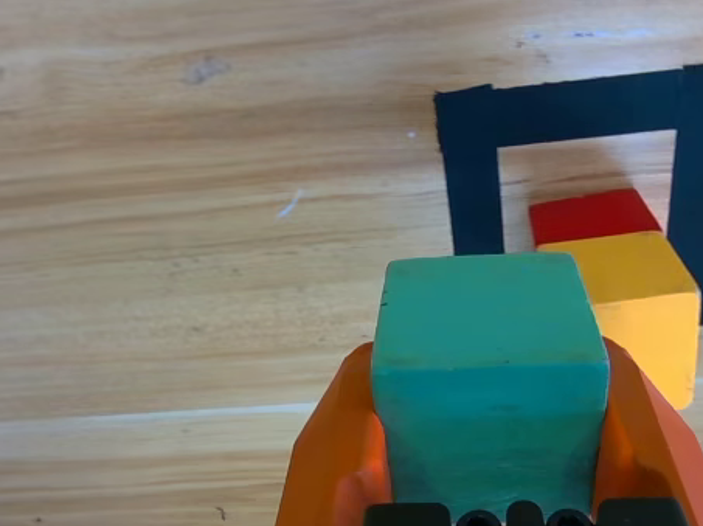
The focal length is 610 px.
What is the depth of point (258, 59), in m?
0.203
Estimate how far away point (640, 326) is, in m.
0.161
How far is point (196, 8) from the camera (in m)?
0.195
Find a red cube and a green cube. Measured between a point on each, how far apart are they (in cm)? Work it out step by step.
Red cube: at (592, 213), depth ~ 21.1 cm
Green cube: at (486, 356), depth ~ 10.6 cm
Offset across the image ~ 6.2 cm
Depth offset = 21.1 - 10.6 = 10.5 cm
Straight-line distance = sqrt(offset across the image**2 + depth offset**2) = sqrt(6.2**2 + 10.5**2) = 12.2 cm
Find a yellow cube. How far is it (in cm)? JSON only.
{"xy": [633, 295], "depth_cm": 15.8}
